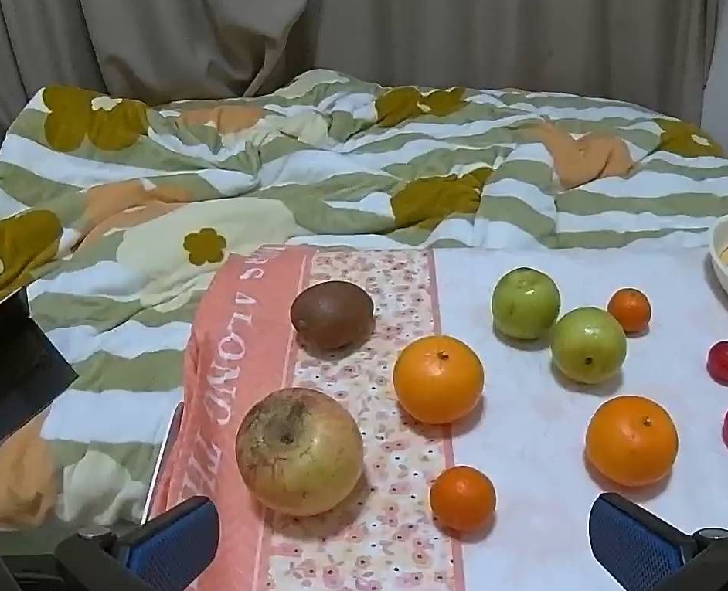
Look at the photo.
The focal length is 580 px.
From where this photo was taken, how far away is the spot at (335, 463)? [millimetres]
Approximately 289 mm.
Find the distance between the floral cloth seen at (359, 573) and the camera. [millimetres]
I'd estimate 287 mm.
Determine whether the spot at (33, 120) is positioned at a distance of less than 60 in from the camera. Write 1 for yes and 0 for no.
1
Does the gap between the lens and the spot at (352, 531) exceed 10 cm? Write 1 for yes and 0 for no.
1
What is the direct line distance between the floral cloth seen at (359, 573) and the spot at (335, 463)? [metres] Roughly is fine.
My estimate is 0.06 m.
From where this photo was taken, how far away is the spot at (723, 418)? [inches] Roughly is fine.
Its depth is about 14 in.
